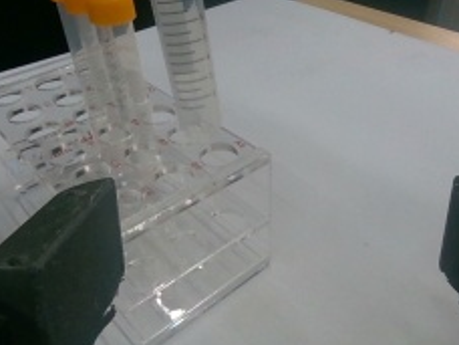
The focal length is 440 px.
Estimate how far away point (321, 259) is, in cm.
23.6
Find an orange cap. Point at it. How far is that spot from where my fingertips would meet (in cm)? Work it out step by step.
Where the fingertips would meet: at (285, 241), depth ≈ 11.2 cm
Orange cap: at (111, 1), depth ≈ 18.9 cm
Ahead = object depth - fingertip depth = 18.9 - 11.2 = 7.7 cm
Right of the fingertips ≈ -6.9 cm
Down from the fingertips ≈ -9.8 cm
Total distance = √(ahead² + right² + down²) = √(7.7² + (-6.9)² + (-9.8)²) = 14.2 cm
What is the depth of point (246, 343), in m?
0.200
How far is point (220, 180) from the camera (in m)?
0.175
